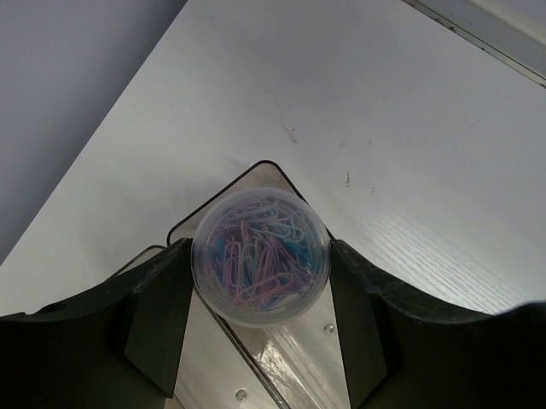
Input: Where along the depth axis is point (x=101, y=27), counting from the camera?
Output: In camera coordinates, point (x=101, y=27) has a depth of 8.9in.
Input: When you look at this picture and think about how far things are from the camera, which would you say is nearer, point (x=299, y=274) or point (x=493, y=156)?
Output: Of point (x=299, y=274) and point (x=493, y=156), the lower depth value goes to point (x=299, y=274).
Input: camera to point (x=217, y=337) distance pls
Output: Point (x=217, y=337) is at a depth of 9.5in.
